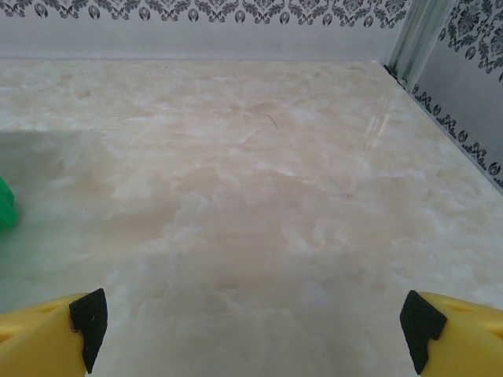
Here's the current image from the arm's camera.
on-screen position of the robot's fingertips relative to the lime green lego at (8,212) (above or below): below
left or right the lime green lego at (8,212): left
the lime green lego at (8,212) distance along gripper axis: 0.10 metres
